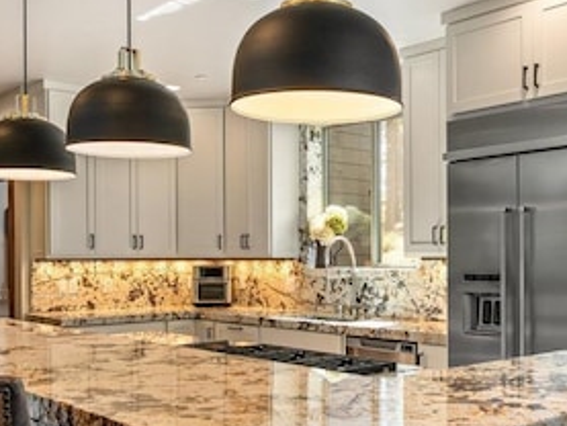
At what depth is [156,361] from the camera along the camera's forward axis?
7.37ft

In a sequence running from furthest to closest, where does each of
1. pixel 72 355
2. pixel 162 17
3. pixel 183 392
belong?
pixel 162 17, pixel 72 355, pixel 183 392

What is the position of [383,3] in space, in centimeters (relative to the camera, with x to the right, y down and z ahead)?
(52, -107, 389)

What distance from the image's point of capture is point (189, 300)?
650cm

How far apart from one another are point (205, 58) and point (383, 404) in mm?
3756

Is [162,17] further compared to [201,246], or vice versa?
[201,246]

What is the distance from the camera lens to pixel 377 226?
550 cm

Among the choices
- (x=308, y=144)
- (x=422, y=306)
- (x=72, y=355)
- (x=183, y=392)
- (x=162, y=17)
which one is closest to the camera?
(x=183, y=392)

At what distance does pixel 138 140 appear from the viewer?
275 centimetres

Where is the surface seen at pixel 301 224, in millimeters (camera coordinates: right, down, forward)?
(149, 95, 5911)

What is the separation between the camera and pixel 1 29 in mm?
4372

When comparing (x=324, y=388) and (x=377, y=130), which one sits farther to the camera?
(x=377, y=130)

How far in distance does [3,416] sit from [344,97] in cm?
142

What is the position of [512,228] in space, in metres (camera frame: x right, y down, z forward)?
(1.12, 0.08, 3.61)

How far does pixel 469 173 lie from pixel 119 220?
3.03 metres

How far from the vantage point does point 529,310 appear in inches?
138

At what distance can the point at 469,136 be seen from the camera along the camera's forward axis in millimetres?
3864

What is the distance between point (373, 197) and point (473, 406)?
4.08 m

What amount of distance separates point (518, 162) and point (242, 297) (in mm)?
3291

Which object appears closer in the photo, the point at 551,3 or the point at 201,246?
the point at 551,3

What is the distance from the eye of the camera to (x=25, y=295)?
226 inches

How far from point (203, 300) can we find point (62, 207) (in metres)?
1.33

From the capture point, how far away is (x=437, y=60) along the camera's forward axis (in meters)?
4.39
